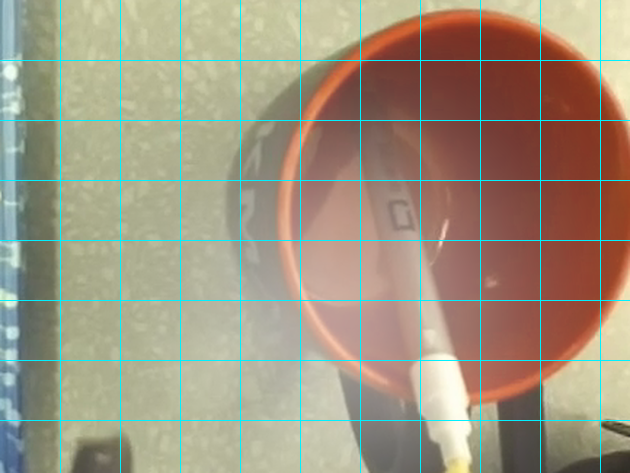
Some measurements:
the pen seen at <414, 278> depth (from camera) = 0.261m.
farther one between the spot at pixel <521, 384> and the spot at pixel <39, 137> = The spot at pixel <39, 137>.
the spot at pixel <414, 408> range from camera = 0.269m.
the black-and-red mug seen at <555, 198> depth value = 0.283m.
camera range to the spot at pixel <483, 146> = 0.301m.
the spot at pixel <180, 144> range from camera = 0.314m.
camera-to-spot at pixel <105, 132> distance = 0.307m.
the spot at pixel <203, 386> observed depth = 0.319m.
